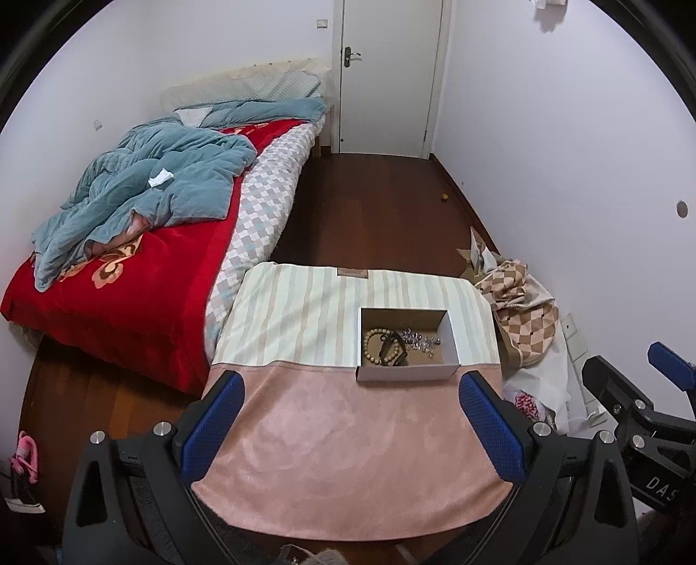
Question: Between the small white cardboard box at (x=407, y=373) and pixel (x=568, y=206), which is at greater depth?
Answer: Pixel (x=568, y=206)

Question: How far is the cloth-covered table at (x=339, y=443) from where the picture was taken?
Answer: 0.399 m

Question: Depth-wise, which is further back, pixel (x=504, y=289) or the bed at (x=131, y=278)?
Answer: Pixel (x=504, y=289)

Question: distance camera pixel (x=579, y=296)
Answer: 0.721 m

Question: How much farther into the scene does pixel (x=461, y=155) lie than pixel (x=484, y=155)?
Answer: 0.303 m

